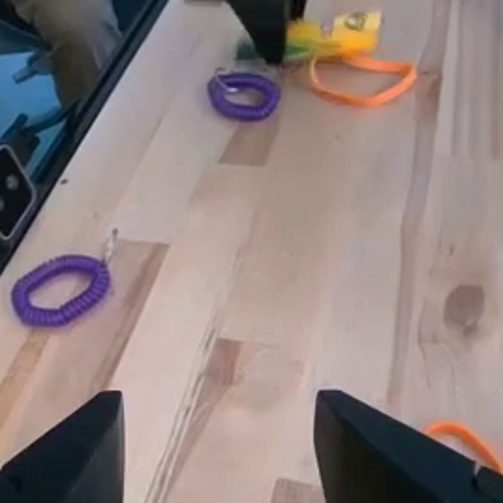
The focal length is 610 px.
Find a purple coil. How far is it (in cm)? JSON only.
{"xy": [72, 263], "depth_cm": 34.3}
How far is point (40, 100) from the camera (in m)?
2.006
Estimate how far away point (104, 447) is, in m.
0.082
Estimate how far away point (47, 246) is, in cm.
36.3
